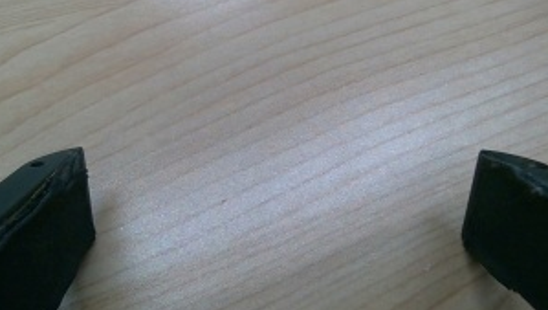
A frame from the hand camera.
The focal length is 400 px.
The depth of the point at column 178, row 143 is 104 mm.
Looking at the point at column 526, row 41 and the point at column 142, row 281, the one further back is the point at column 526, row 41.
The z-distance from the camera to the point at column 517, row 57 is 126 mm.
From the camera's viewpoint, the farther of the point at column 290, row 129 and the point at column 457, row 2 is the point at column 457, row 2.
